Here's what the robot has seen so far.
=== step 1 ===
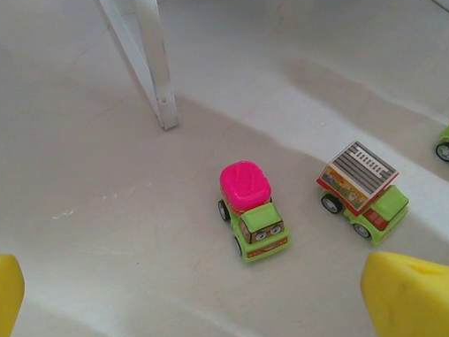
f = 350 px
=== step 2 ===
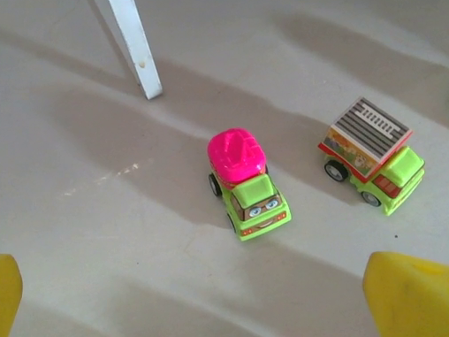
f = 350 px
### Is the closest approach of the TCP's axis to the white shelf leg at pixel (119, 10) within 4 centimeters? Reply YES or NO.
NO

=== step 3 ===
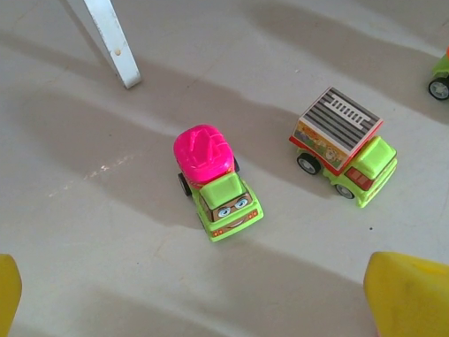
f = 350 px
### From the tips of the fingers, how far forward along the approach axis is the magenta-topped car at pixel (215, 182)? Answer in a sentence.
The magenta-topped car at pixel (215, 182) is 6.6 centimeters ahead.

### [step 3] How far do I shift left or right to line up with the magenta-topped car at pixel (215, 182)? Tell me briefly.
1.2 centimeters right or so.

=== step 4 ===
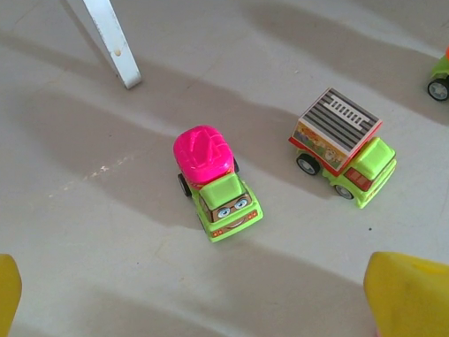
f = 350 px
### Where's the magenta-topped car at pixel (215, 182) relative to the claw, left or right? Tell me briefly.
Hmm, right.

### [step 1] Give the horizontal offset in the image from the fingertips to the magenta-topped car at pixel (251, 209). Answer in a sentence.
It comes to 3.4 centimeters right.

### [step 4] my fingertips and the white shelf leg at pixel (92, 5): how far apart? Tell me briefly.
About 13.1 centimeters from the white shelf leg at pixel (92, 5).

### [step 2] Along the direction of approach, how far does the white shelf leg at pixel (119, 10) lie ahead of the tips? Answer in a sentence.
That'd be 11.5 centimeters.

